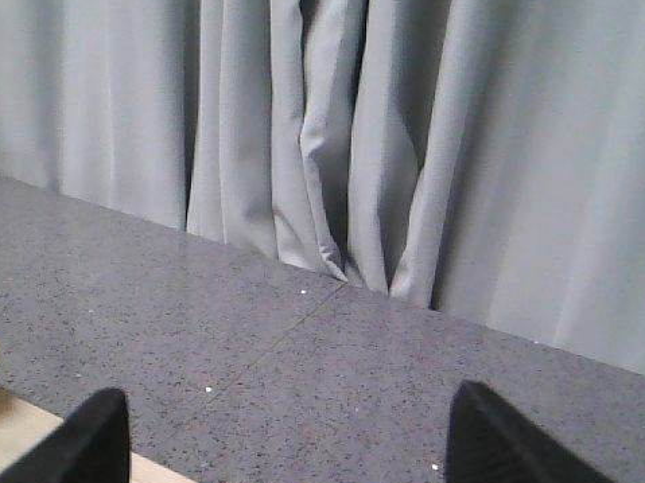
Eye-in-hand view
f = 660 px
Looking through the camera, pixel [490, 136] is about 57.7 cm away.
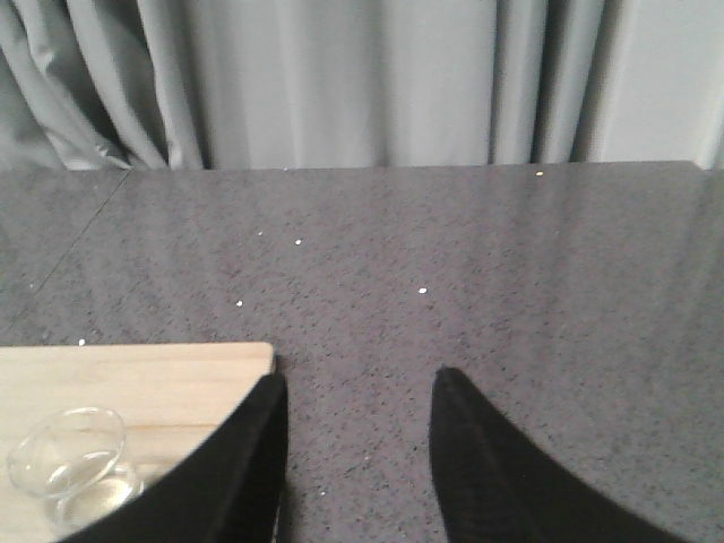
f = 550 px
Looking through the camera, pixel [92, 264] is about 50.6 cm away.
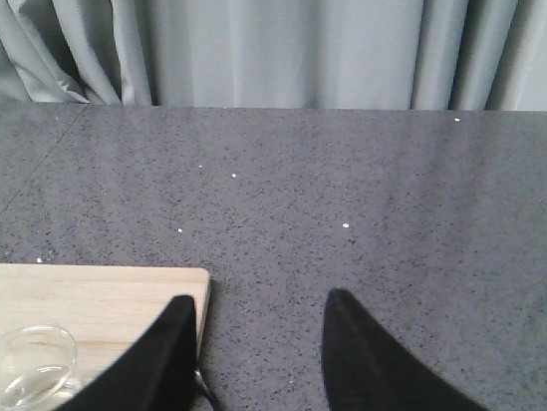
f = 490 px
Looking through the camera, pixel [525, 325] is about 36.0 cm away.
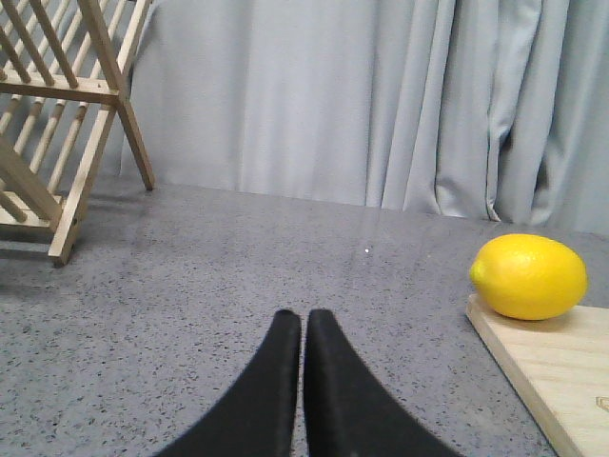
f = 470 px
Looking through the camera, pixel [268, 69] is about 69.5 cm away.
